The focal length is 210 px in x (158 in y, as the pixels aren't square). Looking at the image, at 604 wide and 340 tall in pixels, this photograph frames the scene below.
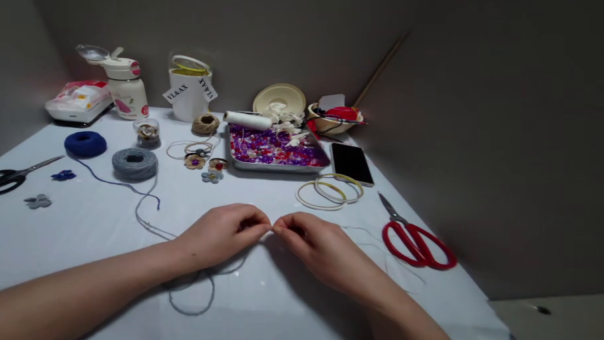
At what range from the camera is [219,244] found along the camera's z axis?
0.697 ft

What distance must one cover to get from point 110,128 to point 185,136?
19.5 cm

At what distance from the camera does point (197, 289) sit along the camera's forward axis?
227 mm

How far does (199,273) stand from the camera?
23.9cm

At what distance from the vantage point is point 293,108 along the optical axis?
0.61 metres

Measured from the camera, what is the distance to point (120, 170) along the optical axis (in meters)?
0.27

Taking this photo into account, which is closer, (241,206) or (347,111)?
(241,206)

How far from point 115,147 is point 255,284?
0.42 meters

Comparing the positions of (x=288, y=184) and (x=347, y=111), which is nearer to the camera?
(x=288, y=184)

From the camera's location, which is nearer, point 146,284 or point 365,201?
point 146,284

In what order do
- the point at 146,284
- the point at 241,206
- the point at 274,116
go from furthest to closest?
the point at 274,116 > the point at 241,206 > the point at 146,284

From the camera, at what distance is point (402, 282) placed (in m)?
0.36

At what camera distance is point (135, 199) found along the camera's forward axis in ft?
0.91

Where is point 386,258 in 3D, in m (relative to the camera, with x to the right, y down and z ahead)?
(0.107, 0.165, 0.375)

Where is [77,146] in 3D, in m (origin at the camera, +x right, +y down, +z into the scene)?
(-0.409, -0.057, 0.279)

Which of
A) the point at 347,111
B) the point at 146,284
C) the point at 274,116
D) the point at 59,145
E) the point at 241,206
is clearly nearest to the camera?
the point at 146,284

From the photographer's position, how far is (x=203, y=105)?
0.50 meters

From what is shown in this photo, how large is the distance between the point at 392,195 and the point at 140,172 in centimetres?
47.8

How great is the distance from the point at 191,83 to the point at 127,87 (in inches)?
6.05

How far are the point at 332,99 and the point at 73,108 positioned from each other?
658 millimetres

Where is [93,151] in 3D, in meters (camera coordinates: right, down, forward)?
(-0.392, -0.047, 0.301)

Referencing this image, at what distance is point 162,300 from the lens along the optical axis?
7.96 inches

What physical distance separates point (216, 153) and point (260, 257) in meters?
0.27
